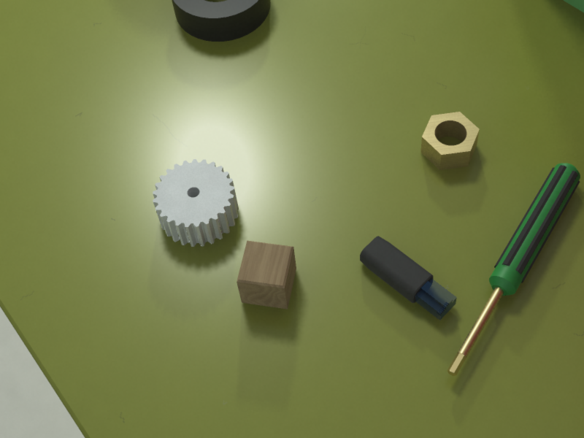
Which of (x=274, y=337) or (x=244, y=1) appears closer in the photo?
(x=274, y=337)

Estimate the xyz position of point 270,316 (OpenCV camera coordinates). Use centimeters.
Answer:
(-1.0, 4.6, 44.6)

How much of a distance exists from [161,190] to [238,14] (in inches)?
4.87

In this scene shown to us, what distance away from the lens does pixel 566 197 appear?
0.458 meters

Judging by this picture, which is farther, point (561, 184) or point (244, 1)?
point (244, 1)

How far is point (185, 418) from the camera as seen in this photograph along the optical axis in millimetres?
422

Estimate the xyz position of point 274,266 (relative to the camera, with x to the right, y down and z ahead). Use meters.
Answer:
(-0.008, 0.022, 0.435)

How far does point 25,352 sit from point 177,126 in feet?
2.545

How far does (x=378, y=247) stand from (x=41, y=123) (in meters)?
0.204

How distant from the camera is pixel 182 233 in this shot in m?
0.462

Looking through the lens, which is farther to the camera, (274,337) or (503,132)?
(503,132)

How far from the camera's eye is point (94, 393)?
43.1 centimetres

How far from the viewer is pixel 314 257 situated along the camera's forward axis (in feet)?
1.516

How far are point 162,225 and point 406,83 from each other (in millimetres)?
156

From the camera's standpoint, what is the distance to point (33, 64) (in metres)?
0.544

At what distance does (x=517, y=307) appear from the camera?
0.440 metres

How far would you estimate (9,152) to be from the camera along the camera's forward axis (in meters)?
0.510
